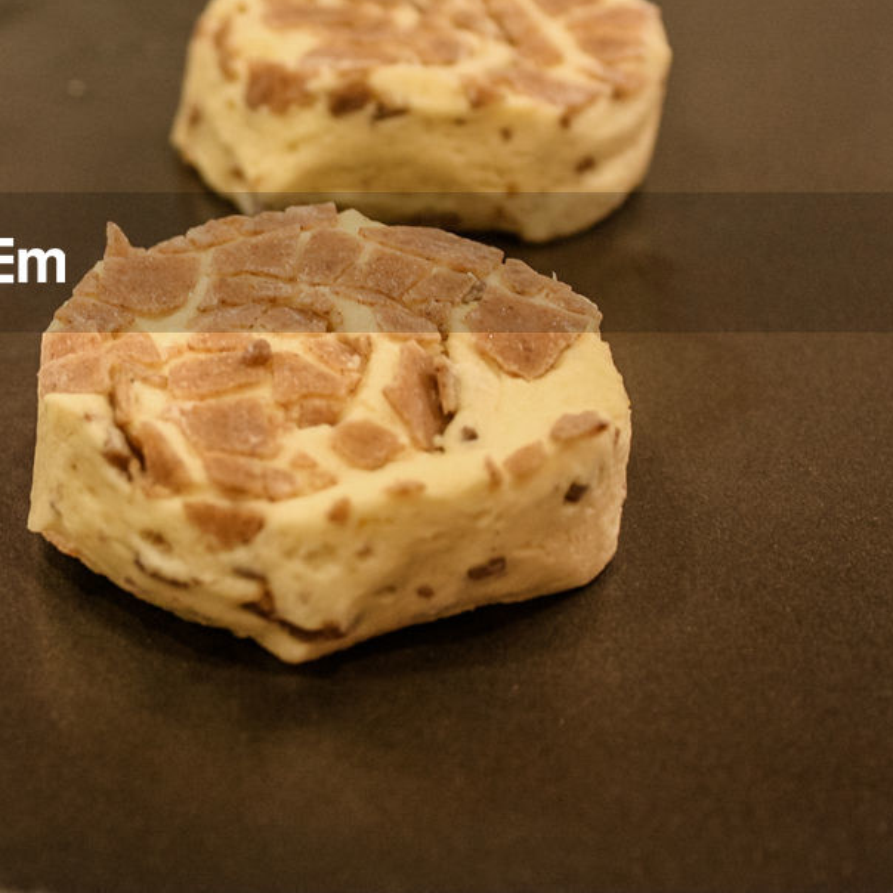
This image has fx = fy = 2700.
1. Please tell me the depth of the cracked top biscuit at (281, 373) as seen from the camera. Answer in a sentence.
Looking through the camera, the cracked top biscuit at (281, 373) is about 0.292 metres away.
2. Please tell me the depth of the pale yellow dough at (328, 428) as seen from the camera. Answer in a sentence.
Looking through the camera, the pale yellow dough at (328, 428) is about 0.287 metres away.
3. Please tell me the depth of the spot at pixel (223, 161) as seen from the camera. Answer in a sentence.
Looking through the camera, the spot at pixel (223, 161) is about 0.355 metres away.
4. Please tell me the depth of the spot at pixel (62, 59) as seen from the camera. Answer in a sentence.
Looking through the camera, the spot at pixel (62, 59) is about 0.390 metres away.
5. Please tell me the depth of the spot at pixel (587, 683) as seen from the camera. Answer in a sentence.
Looking through the camera, the spot at pixel (587, 683) is about 0.283 metres away.
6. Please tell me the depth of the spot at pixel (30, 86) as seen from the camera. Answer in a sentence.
Looking through the camera, the spot at pixel (30, 86) is about 0.384 metres away.
